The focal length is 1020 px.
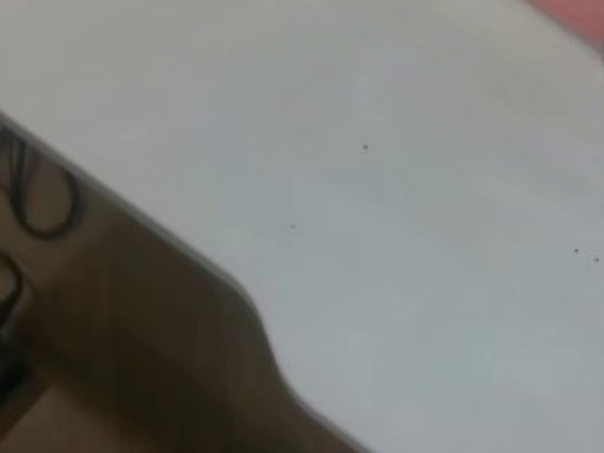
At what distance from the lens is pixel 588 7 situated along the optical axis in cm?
47.8

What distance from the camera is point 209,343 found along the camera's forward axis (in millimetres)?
1295

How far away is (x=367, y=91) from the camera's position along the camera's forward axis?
471 millimetres

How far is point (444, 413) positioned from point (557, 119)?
14.9 cm

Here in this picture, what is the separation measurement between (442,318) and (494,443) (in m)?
0.056

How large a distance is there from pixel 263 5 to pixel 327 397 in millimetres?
193

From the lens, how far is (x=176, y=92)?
472 mm

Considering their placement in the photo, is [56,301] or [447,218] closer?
[447,218]

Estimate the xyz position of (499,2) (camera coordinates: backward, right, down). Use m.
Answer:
(-0.490, 0.096, -0.110)

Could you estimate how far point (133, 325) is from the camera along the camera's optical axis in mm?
1310

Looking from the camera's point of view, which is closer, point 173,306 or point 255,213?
point 255,213

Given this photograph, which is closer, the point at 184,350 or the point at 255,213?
the point at 255,213

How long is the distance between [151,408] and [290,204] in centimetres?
87.0

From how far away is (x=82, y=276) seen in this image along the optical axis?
133.7cm

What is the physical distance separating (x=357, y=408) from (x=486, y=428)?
0.053 m

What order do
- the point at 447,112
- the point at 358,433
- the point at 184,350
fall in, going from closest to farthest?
the point at 358,433
the point at 447,112
the point at 184,350

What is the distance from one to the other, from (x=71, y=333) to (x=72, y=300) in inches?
1.74

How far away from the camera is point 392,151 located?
1.504ft

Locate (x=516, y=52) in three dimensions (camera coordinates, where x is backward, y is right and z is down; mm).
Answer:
(-478, 102, -83)

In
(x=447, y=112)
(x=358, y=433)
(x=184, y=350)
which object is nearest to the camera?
(x=358, y=433)

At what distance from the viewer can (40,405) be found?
1.278m

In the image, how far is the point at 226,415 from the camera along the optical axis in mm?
1260

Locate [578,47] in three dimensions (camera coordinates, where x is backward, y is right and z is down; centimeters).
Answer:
(-47.9, 13.2, -8.6)
